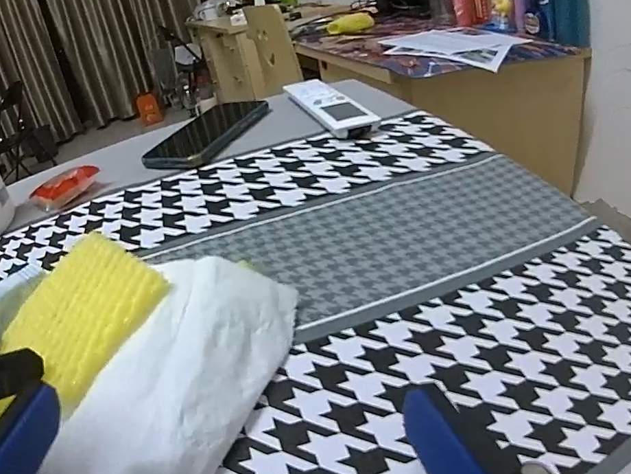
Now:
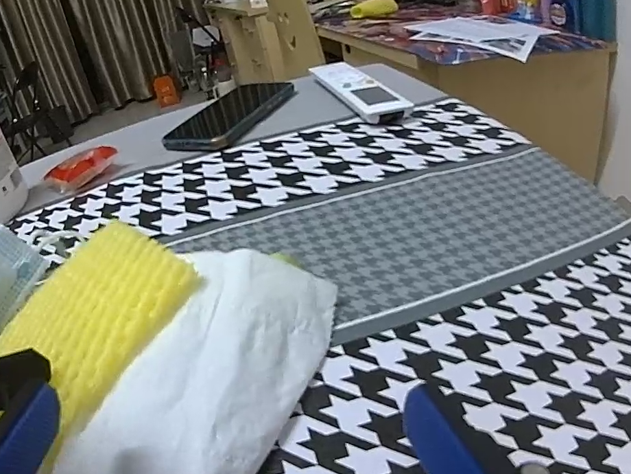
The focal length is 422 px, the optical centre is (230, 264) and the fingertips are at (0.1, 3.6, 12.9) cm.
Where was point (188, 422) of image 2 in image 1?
[159, 411]
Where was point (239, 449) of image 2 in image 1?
[205, 434]
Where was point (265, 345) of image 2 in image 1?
[229, 342]
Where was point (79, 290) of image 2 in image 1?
[64, 300]
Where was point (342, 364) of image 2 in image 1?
[305, 360]
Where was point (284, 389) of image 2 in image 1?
[248, 381]
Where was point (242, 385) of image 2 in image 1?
[207, 377]
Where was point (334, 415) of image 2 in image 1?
[296, 406]
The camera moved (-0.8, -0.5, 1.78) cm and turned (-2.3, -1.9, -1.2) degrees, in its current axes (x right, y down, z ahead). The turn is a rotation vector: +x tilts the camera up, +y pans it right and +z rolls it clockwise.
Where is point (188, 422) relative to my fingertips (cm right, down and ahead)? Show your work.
Match in image 1: (159, 411)
Lens distortion: small
Without the rotation = (159, 411) rotated by (2.3, 1.9, 1.2) degrees = (171, 390)
Disparity in y = 390 − 422 = -32 px
Pixels from centre = 390 − 264 = 126 px
Depth = (focal length × move down − pixels from centre × move ahead) / disparity = (422 × (-0.5) − 126 × 1.78) / (-32) = (-211 − 224.28) / (-32) = -435.28 / (-32) = 13.6 cm
Right of the camera ≈ -1.4 cm
Down from the camera ≈ 5.4 cm
Offset = (right, down, depth) − fingertips = (-1.4, 5.4, 13.6) − (0.1, 3.6, 12.9) = (-1.5, 1.8, 0.7) cm
Between the fingers? no
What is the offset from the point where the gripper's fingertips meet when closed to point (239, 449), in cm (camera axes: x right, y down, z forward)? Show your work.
Match in image 1: (205, 434)
Lens distortion: large, but it has little effect on this depth
Without the rotation = (205, 434) rotated by (2.3, 1.9, 1.2) degrees = (216, 414)
Disparity in y = 414 − 449 = -35 px
Pixels from centre = 414 − 264 = 150 px
Depth = (focal length × move down − pixels from centre × move ahead) / disparity = (422 × (-0.5) − 150 × 1.78) / (-35) = (-211 − 267) / (-35) = -478 / (-35) = 13.7 cm
Right of the camera ≈ 0.3 cm
Down from the camera ≈ 6.5 cm
Offset = (right, down, depth) − fingertips = (0.3, 6.5, 13.7) − (0.1, 3.6, 12.9) = (0.2, 2.9, 0.8) cm
Between the fingers? no
